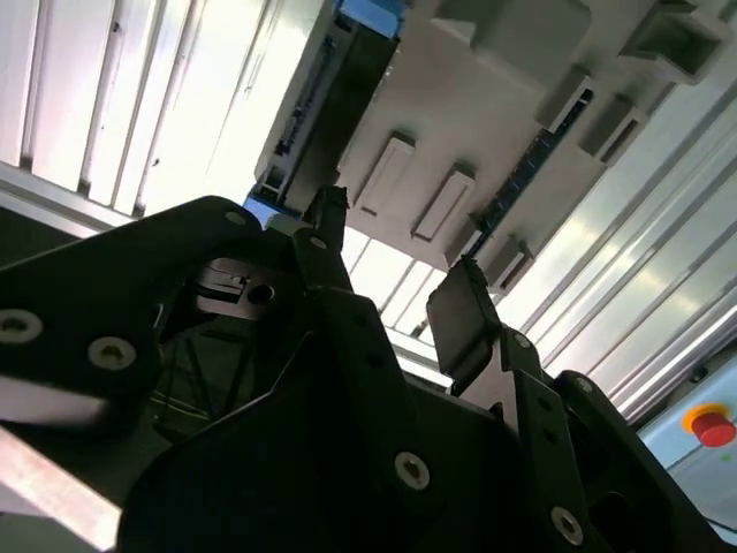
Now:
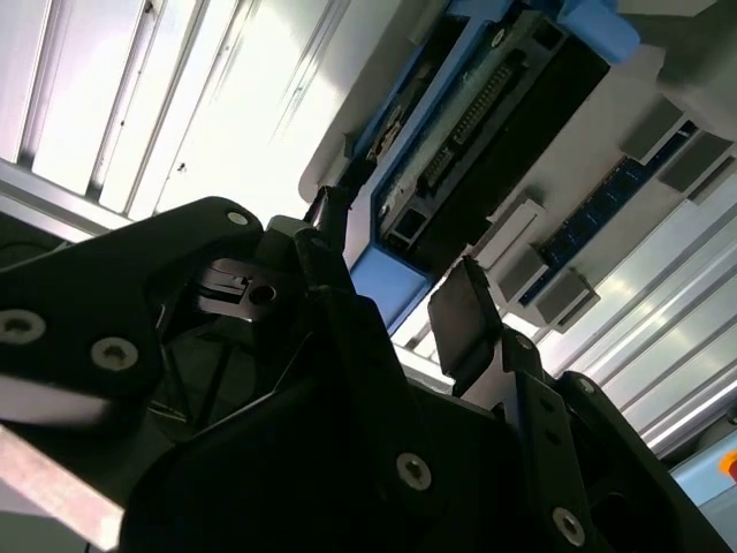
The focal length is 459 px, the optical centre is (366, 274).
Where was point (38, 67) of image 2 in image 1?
[30, 83]
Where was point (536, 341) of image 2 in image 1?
hidden
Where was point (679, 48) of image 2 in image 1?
[479, 22]
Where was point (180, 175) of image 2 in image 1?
[155, 170]
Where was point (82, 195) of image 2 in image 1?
[74, 191]
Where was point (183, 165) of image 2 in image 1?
[157, 160]
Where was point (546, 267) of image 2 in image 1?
[479, 233]
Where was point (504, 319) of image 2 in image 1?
hidden
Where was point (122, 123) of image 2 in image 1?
[102, 127]
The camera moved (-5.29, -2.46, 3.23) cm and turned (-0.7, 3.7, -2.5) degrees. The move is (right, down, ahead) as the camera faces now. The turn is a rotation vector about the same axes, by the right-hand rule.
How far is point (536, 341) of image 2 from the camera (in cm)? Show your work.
Same point in image 1: hidden, so can't triangulate
Depth by eye ≈ 35.2 cm
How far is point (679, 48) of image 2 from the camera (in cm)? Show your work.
Same point in image 1: (479, 22)
Lens distortion: small
With the camera's turn undone = (479, 22) rotated by (0.7, -3.7, 2.5) degrees = (460, 23)
Disparity in x = 460 − 679 = -219 px
Pixels from centre = 460 − 366 = 94 px
Depth = (focal length × move right − pixels from centre × move ahead) / disparity = (459 × (-5.29) − 94 × 3.23) / (-219) = (-2428.11 − 303.62) / (-219) = -2731.73 / (-219) = 12.5 cm
